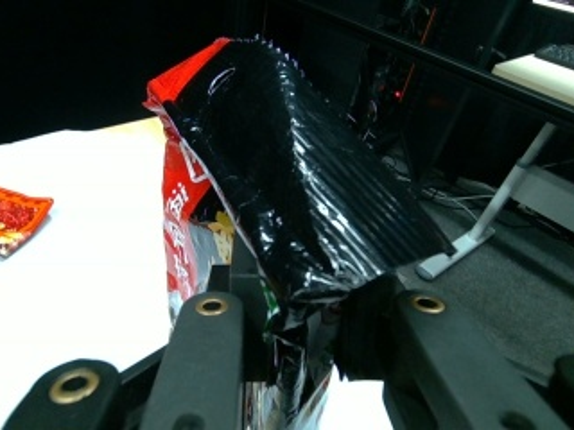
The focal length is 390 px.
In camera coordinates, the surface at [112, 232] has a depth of 17.4 inches.
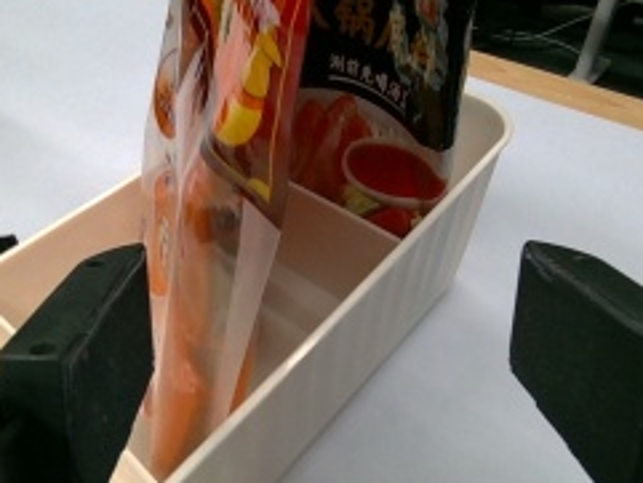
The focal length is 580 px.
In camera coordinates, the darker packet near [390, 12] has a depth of 7.9 inches.
